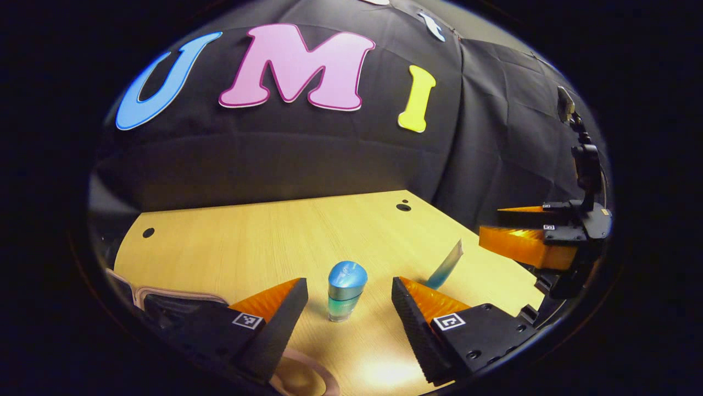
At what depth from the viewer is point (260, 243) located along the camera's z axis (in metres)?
0.353

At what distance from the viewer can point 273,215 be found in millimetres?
456

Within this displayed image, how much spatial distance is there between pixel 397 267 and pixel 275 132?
0.456 meters

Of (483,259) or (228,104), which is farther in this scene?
(483,259)

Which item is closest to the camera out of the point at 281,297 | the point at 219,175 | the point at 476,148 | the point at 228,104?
the point at 281,297

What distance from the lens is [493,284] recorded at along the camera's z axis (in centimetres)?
31.1

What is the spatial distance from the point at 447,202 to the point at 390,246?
59.9 cm

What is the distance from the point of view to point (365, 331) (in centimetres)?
20.7

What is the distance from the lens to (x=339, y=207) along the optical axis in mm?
554

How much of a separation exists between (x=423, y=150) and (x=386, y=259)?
520mm

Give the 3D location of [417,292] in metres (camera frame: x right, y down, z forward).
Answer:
(0.047, 0.077, 0.111)

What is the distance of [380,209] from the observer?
581 millimetres

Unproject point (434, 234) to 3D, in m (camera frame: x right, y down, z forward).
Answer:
(0.242, 0.112, 0.498)

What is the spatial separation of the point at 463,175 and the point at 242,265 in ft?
3.132

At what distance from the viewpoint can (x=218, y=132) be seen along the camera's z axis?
295 mm

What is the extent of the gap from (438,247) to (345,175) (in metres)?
0.373

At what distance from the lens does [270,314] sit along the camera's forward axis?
7.7cm

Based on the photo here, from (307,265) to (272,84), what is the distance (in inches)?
18.14

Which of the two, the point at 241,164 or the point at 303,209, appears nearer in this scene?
the point at 241,164

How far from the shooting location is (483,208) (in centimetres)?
73.6

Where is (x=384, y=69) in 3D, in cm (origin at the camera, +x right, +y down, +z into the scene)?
(8.8, -45.1, 38.1)

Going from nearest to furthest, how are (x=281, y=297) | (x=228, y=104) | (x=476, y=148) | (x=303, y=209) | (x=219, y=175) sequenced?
1. (x=281, y=297)
2. (x=228, y=104)
3. (x=219, y=175)
4. (x=303, y=209)
5. (x=476, y=148)

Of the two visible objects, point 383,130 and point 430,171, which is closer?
point 383,130
